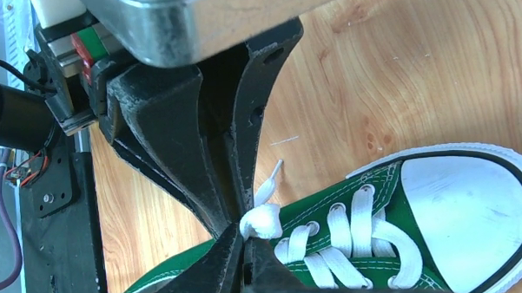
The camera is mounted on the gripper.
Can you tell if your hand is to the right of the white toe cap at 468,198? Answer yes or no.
No
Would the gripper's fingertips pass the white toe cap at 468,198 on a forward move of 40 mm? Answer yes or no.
Yes
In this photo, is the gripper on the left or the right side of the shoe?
Left
